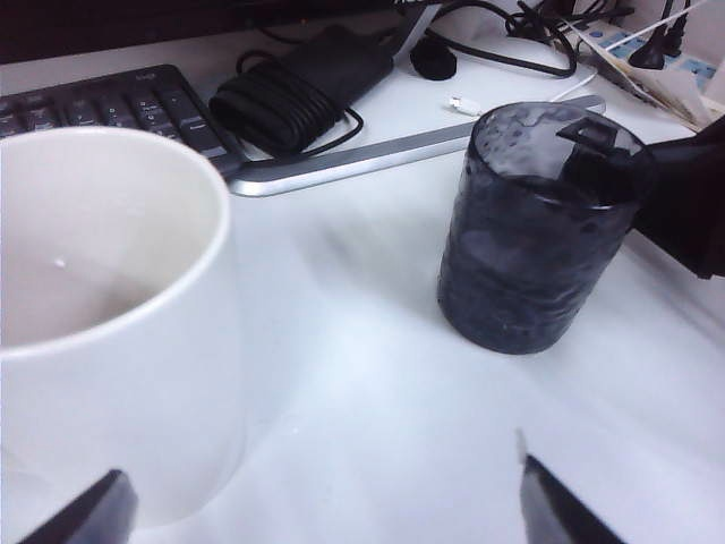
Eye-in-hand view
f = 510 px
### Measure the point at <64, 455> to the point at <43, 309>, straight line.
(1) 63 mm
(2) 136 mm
1

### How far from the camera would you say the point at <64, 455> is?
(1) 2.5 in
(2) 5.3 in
2

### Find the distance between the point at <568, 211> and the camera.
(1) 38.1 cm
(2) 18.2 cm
2

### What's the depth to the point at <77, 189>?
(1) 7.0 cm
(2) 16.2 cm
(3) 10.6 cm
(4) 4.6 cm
2

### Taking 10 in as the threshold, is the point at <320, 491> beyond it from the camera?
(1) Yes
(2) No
2

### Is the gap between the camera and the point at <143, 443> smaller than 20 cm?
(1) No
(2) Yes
2

